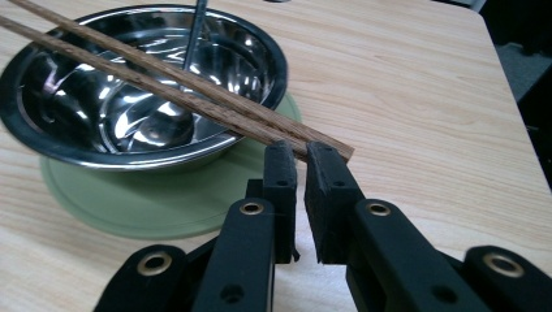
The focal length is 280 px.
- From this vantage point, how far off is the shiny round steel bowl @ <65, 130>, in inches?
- Close to 5.4 inches.
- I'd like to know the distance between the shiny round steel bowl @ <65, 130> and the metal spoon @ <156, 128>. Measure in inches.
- About 1.8 inches, straight-line.
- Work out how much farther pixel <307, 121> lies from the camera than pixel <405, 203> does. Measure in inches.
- Roughly 1.4 inches.
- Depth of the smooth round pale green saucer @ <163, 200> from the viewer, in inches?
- Somewhere near 5.9 inches.
